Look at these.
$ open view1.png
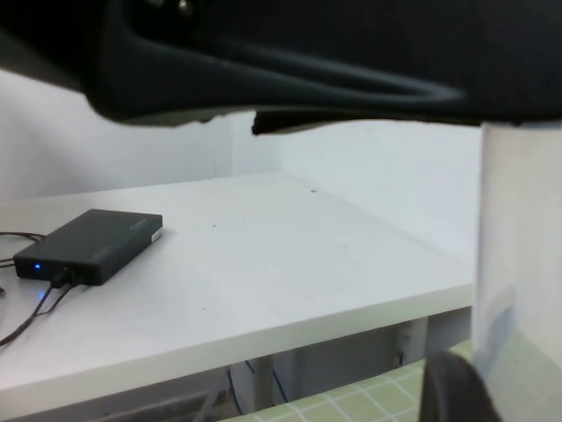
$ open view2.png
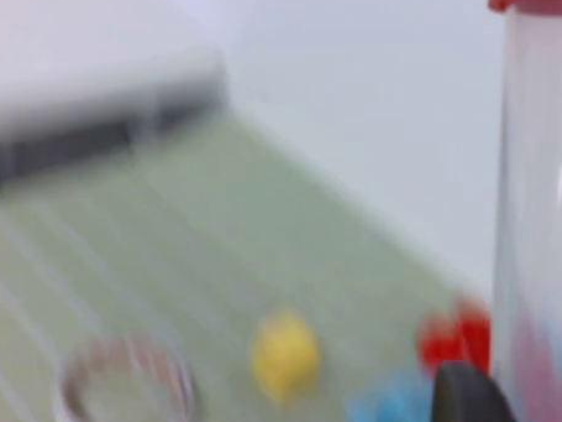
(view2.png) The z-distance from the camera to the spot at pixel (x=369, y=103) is 66.5 cm.
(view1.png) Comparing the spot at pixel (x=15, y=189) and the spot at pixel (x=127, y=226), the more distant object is the spot at pixel (x=15, y=189).
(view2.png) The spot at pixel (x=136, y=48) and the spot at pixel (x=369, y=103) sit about 25.9 cm from each other.
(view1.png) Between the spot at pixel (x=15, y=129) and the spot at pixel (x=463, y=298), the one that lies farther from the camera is the spot at pixel (x=15, y=129).
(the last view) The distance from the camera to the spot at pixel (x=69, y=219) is 64.1 cm.
